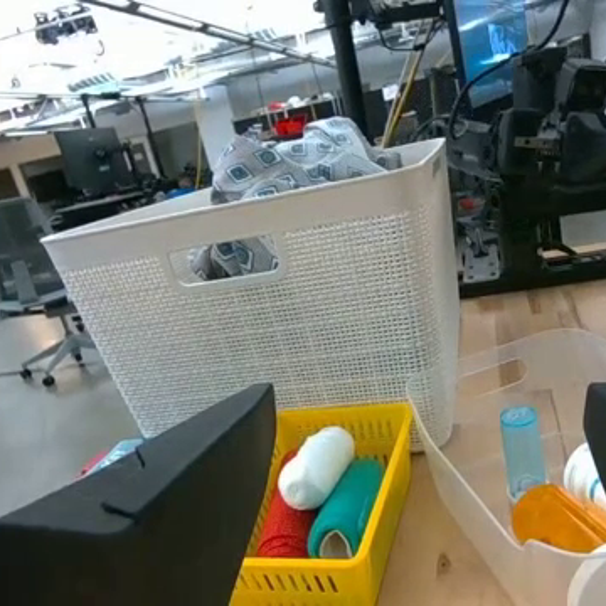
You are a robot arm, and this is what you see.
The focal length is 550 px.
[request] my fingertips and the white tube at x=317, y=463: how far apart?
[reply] approx. 24.7 cm
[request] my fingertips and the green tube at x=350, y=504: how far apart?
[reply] approx. 23.1 cm
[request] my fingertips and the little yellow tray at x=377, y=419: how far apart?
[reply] approx. 29.4 cm
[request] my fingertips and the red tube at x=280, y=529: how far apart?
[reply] approx. 25.1 cm
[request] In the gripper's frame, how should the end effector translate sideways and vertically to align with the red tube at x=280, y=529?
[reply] 7.2 cm to the left / 17.8 cm down
